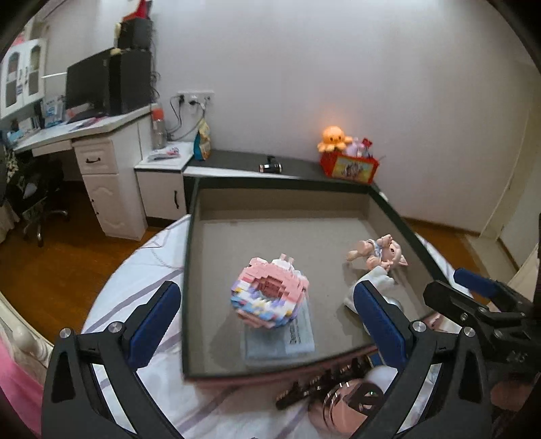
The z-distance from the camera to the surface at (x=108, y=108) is 76 cm.
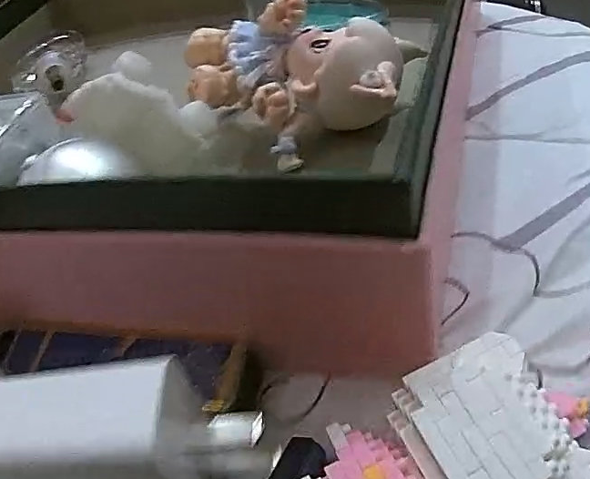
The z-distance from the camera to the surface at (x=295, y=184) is 10 cm.
